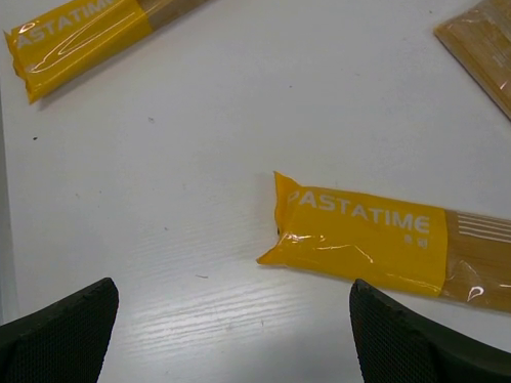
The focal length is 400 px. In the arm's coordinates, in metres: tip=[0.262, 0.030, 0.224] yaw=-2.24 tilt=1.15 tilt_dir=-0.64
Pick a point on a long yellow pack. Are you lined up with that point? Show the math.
Long yellow pack: at (473, 259)
Spot straight below the gripper: (255, 322)
Offset right in the image ≈ 0.182 m
Offset up in the image ≈ 0.050 m
Image right, in the arm's axes = (cos(yaw), sin(yaw)) = (cos(-2.24), sin(-2.24)) = (-0.620, -0.784)
Image up, in the arm's axes = (-sin(yaw), cos(yaw)) = (0.784, -0.620)
Move = offset right × image right + offset up × image up = 0.182 × (-0.620, -0.784) + 0.050 × (0.784, -0.620) = (-0.074, -0.174) m
Target = tip + move = (0.262, 0.030) + (-0.074, -0.174) = (0.188, -0.144) m
Distance to move = √((-0.074)² + (-0.174)²) = 0.189 m
Lined up (within 0.02 m)? 0.189 ≥ 0.02, so no
